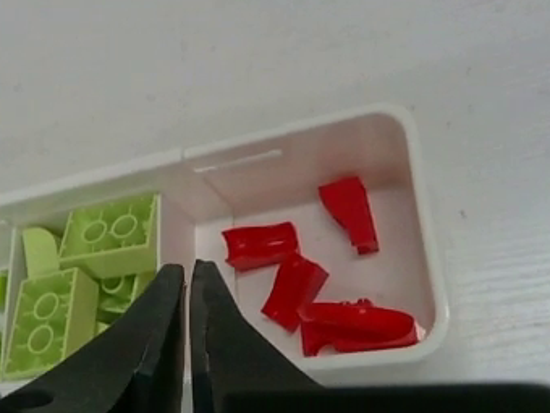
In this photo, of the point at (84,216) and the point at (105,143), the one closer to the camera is the point at (84,216).
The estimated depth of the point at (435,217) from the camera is 29 centimeters.
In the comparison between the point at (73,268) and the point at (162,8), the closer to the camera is the point at (73,268).
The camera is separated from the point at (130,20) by 40 centimeters.
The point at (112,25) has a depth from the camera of 40 centimeters.
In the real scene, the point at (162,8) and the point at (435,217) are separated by 22 centimeters, point to point.
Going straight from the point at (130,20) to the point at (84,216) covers 16 centimeters.
